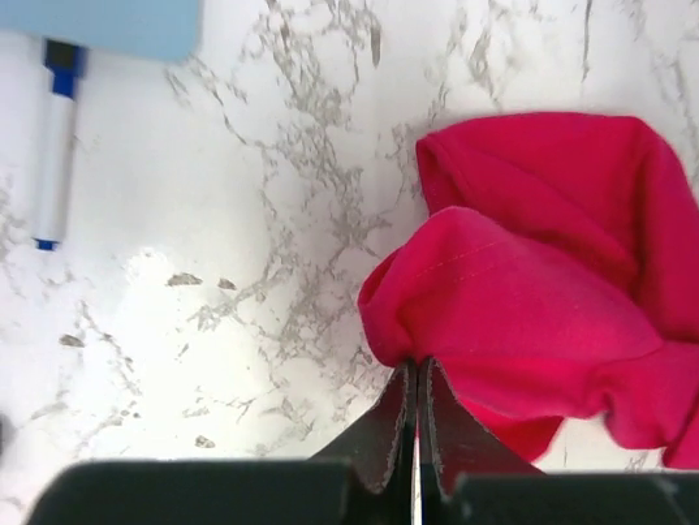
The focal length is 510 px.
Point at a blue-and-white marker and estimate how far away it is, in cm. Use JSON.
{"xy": [61, 59], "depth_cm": 22.8}
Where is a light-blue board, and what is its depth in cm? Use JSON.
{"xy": [137, 25], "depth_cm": 23.9}
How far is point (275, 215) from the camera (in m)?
0.276
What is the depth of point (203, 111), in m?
0.257
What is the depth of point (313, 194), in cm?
28.1
